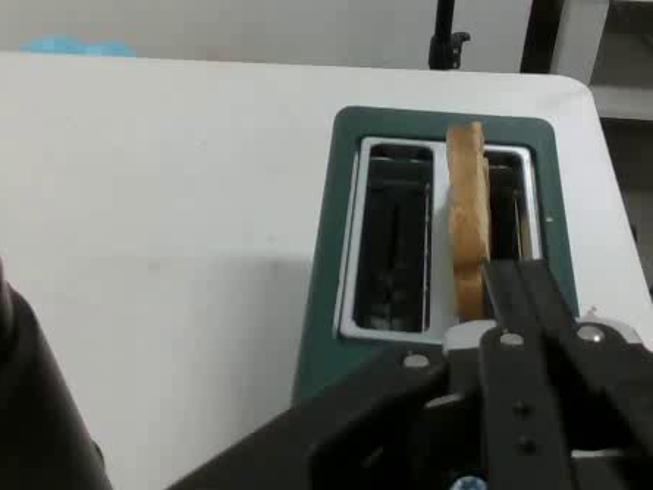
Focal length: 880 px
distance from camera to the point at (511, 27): 123.7 cm
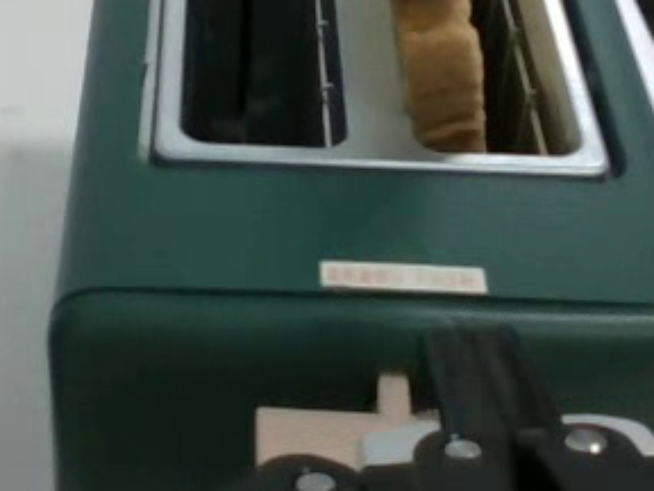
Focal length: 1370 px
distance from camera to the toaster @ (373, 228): 26.7 cm
